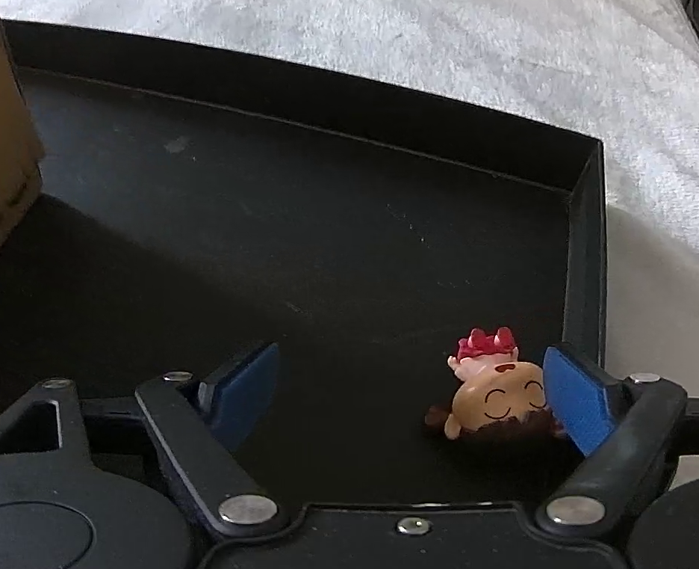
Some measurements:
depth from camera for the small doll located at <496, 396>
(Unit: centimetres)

Maybe 15.8 centimetres.

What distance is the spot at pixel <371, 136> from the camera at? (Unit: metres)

Somewhere near 0.250 metres.

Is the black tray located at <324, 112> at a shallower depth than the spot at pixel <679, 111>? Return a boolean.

True

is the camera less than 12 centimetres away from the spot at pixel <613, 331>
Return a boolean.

False

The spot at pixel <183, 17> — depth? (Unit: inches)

13.3 inches from the camera.

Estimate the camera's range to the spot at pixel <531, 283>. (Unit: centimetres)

Roughly 21.4 centimetres.

